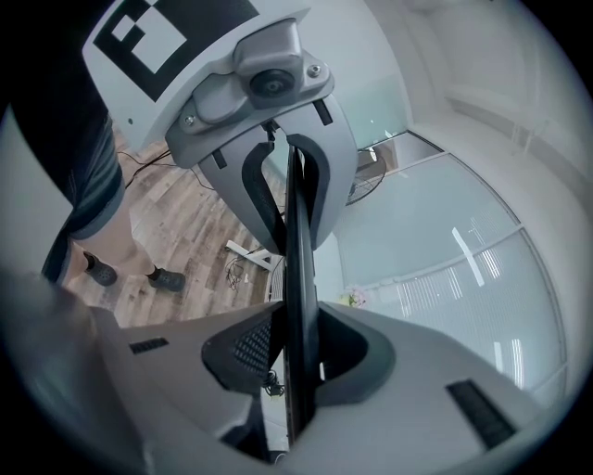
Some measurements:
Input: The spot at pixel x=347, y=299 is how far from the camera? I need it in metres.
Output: 0.689
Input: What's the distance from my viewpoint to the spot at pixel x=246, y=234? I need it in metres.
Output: 1.291
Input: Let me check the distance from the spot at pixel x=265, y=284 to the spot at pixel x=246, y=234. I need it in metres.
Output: 0.515
